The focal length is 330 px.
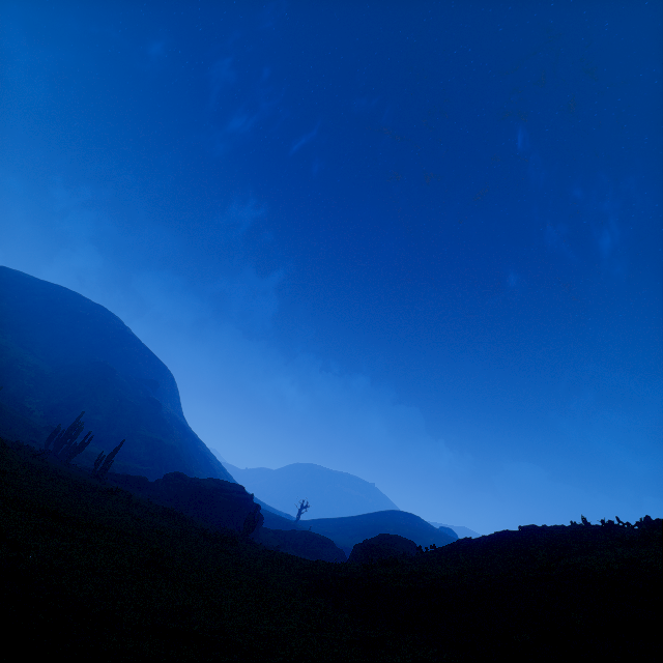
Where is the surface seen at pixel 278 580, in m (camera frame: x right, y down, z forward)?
(-1.78, 8.29, 11.03)

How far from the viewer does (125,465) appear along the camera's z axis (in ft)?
202

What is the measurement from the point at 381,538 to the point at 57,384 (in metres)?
77.4

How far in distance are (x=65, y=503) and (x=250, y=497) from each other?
37562mm

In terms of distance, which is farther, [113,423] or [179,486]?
[113,423]

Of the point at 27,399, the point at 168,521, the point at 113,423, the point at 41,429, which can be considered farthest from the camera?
the point at 113,423

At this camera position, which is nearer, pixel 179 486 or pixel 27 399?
pixel 179 486

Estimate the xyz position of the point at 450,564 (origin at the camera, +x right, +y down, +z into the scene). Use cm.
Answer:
(442, 867, 1236)

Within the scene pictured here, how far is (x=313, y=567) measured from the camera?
43.0 ft

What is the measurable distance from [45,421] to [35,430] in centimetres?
1431

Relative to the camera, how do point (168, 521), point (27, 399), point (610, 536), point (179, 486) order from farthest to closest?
point (27, 399), point (179, 486), point (168, 521), point (610, 536)

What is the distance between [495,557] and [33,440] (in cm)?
5943

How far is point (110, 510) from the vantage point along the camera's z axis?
1295cm

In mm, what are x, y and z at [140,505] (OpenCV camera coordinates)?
(-12558, 11401, 21781)

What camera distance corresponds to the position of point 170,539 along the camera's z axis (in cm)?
1144

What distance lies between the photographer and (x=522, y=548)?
37.8 feet

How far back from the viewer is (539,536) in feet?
41.5

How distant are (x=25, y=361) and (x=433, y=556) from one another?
91992 mm

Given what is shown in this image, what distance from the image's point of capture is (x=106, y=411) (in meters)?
72.6

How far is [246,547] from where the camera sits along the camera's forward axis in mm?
17531

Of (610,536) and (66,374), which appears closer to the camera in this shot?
(610,536)

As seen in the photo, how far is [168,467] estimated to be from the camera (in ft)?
232

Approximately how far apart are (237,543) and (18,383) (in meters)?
72.1
